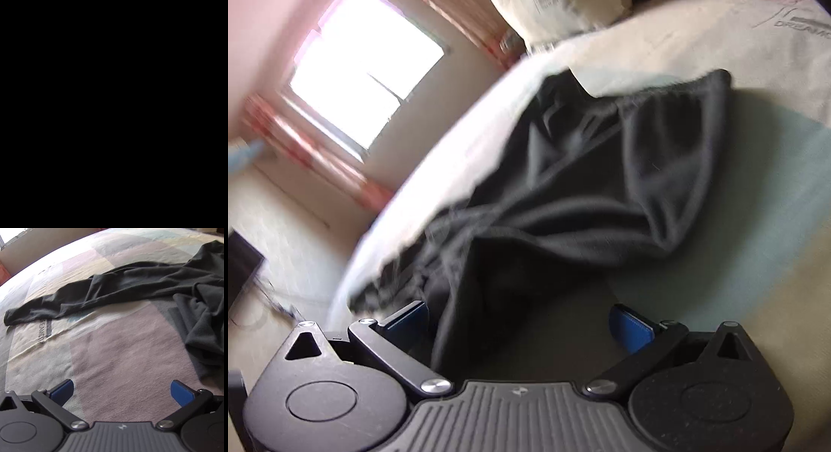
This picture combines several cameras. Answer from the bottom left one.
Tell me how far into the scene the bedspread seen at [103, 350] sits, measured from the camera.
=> 9.1 in
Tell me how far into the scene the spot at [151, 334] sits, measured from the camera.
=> 8.8 in
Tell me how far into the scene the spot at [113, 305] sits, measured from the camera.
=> 11.6 in
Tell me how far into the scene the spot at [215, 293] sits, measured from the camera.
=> 6.9 in
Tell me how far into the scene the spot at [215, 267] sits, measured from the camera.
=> 11.0 in
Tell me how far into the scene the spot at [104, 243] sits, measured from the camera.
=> 26.4 in
